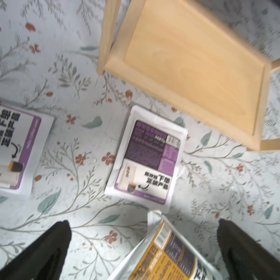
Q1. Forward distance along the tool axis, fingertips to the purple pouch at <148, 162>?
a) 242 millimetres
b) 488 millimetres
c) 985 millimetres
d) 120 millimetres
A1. d

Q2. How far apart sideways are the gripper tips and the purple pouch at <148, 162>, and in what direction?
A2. Right 10 millimetres

